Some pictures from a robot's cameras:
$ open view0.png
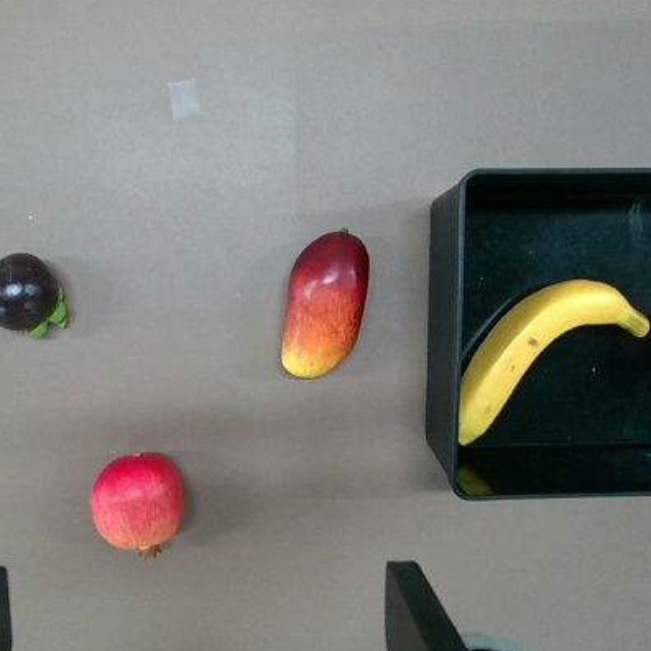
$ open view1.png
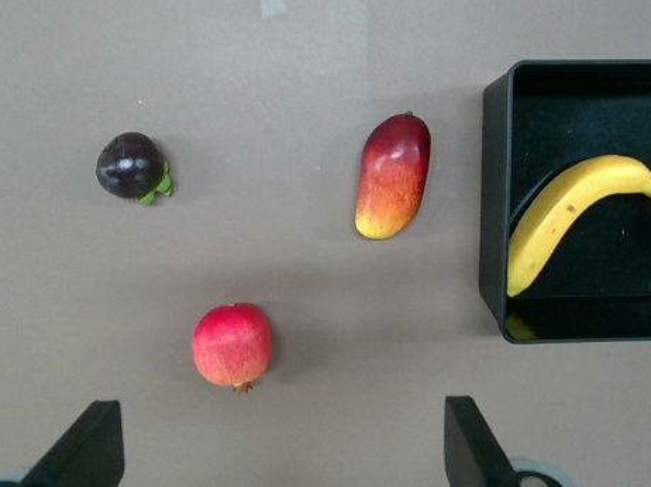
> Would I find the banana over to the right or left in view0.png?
right
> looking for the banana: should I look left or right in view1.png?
right
